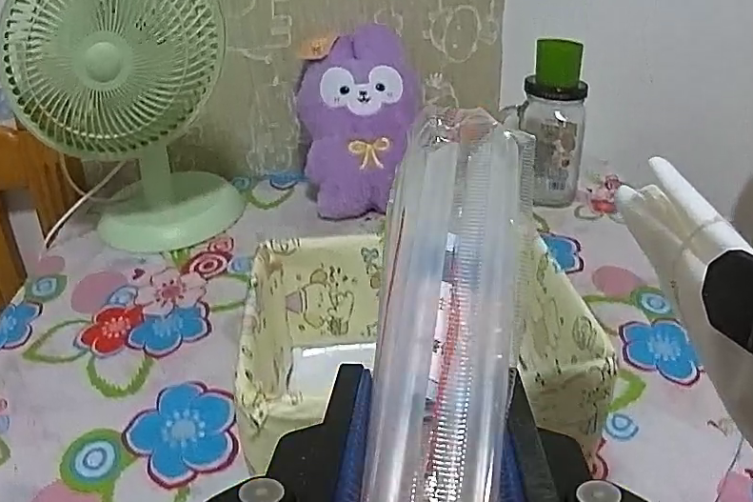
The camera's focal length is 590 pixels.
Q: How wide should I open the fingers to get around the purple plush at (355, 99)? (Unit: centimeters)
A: Somewhere near 12.3 cm.
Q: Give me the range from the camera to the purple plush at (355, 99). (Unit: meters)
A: 0.617 m, roughly.
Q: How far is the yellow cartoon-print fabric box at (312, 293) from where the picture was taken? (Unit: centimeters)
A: It's roughly 40.3 cm from the lens.
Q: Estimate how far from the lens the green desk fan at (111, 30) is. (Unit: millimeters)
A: 417 mm, roughly.
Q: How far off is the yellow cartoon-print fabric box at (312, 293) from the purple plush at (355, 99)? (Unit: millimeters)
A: 283 mm or so.
